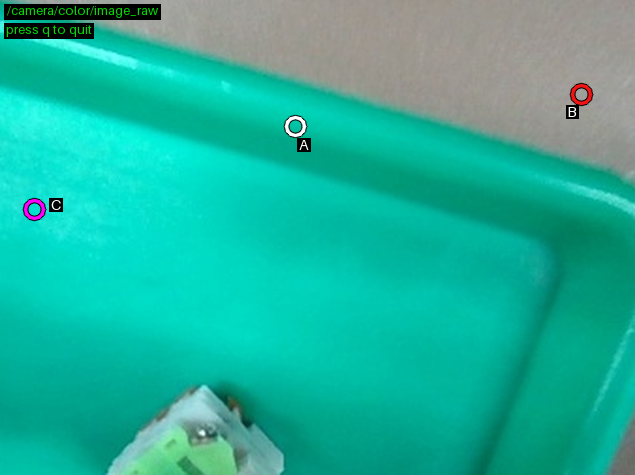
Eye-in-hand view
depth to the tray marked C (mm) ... 198
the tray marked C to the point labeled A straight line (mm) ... 77
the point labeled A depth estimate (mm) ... 177
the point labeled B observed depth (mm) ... 199
